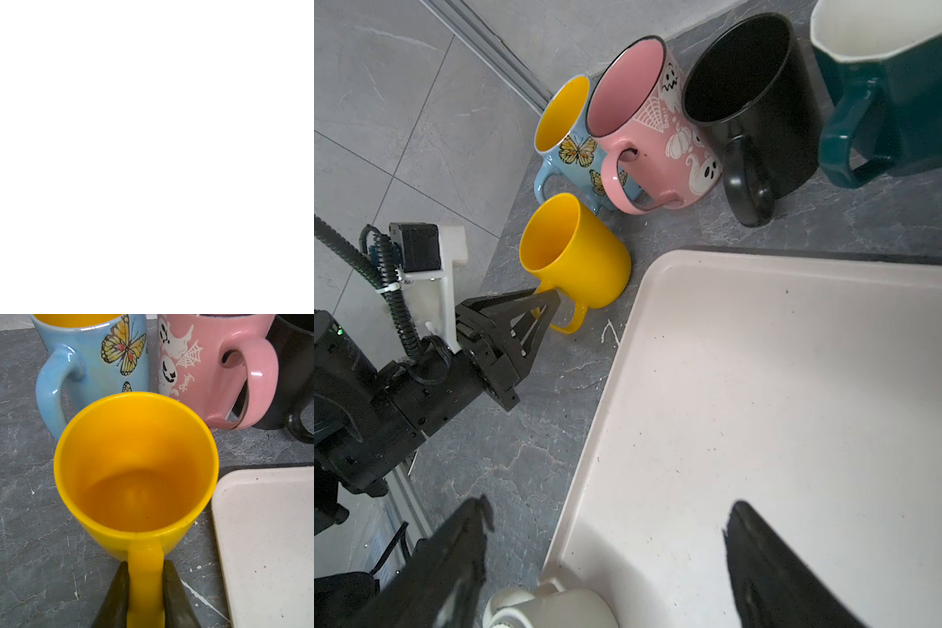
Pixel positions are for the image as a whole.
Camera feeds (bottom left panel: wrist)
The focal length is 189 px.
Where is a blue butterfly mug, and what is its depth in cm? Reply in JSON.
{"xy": [100, 357], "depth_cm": 13.2}
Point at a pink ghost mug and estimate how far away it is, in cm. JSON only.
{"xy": [193, 360], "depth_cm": 13.8}
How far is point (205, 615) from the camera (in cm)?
14.4
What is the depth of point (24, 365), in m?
0.292
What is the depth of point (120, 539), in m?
0.077
